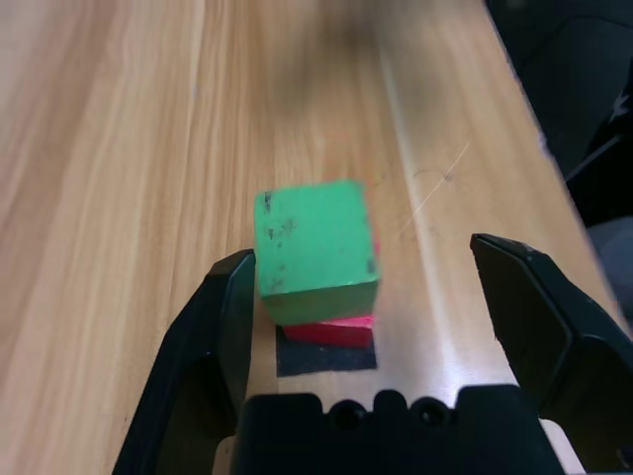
Point to a green block. Answer: x=314, y=246
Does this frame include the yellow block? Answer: No.
